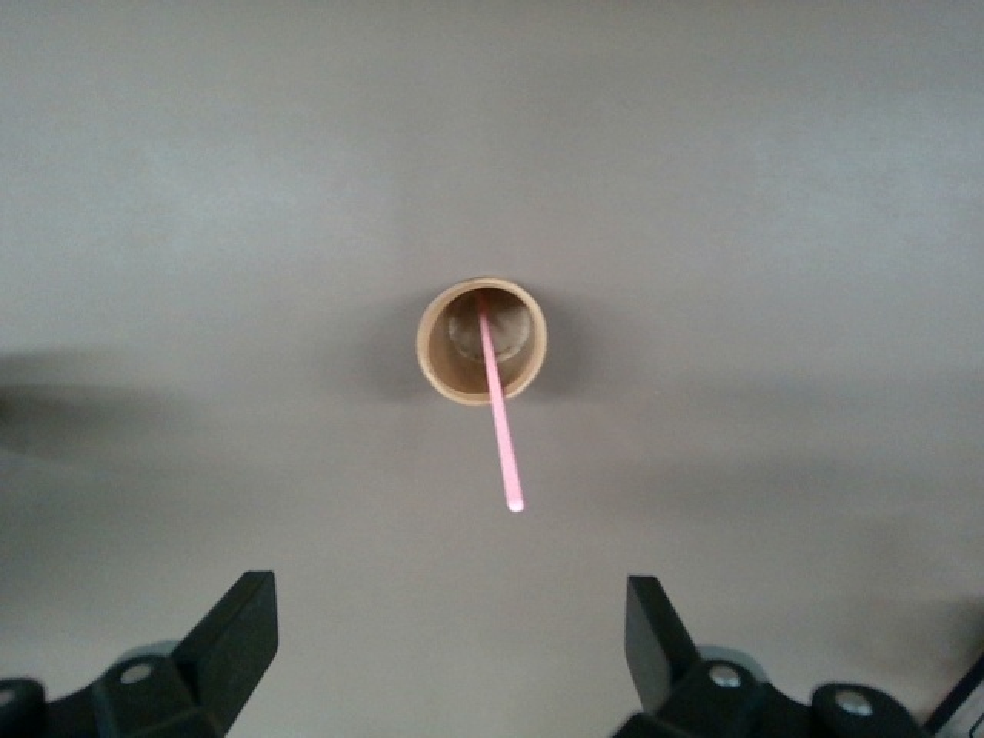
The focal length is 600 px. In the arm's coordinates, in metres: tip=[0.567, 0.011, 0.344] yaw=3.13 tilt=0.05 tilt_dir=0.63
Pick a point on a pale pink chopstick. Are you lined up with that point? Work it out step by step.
Pale pink chopstick: at (508, 457)
Spot straight below the gripper: (493, 383)
Error right in the image: about 0.013 m
Error up in the image: about -0.010 m
Image right, in the arm's axes = (cos(yaw), sin(yaw)) = (cos(3.13), sin(3.13)) = (-1.000, 0.012)
Image up, in the arm's axes = (-sin(yaw), cos(yaw)) = (-0.012, -1.000)
Move = error right * image right + error up * image up = 0.013 * (-1.000, 0.012) + (-0.010) * (-0.012, -1.000) = (-0.013, 0.010) m
Target = tip + move = (0.567, 0.011) + (-0.013, 0.010) = (0.554, 0.021) m
Distance to move = sqrt((-0.013)^2 + 0.010^2) = 0.016 m
Lined up (within 0.02 m)? 0.016 < 0.02, so yes
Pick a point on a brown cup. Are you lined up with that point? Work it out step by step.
Brown cup: at (455, 380)
Spot straight below the gripper: (493, 383)
Error right in the image: about -0.022 m
Error up in the image: about 0.019 m
Image right, in the arm's axes = (cos(yaw), sin(yaw)) = (cos(3.13), sin(3.13)) = (-1.000, 0.012)
Image up, in the arm's axes = (-sin(yaw), cos(yaw)) = (-0.012, -1.000)
Move = error right * image right + error up * image up = -0.022 * (-1.000, 0.012) + 0.019 * (-0.012, -1.000) = (0.022, -0.019) m
Target = tip + move = (0.567, 0.011) + (0.022, -0.019) = (0.589, -0.008) m
Distance to move = sqrt(0.022^2 + (-0.019)^2) = 0.029 m
Lined up (within 0.02 m)? 0.029 >= 0.02, so no
